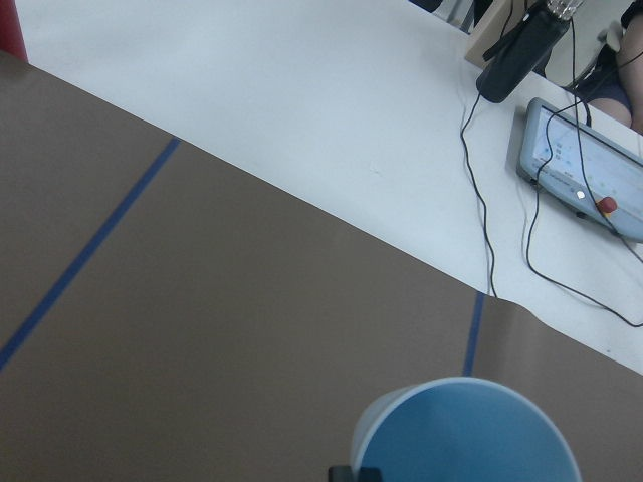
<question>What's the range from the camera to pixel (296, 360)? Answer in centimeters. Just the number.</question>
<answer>44.7</answer>
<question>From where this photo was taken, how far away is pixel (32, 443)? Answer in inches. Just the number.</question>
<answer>13.7</answer>
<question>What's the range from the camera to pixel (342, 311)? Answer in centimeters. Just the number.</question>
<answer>48.7</answer>
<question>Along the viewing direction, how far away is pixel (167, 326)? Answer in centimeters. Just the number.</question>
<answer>42.0</answer>
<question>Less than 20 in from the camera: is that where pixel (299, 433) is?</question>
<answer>Yep</answer>
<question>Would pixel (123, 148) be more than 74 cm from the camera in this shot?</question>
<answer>Nope</answer>
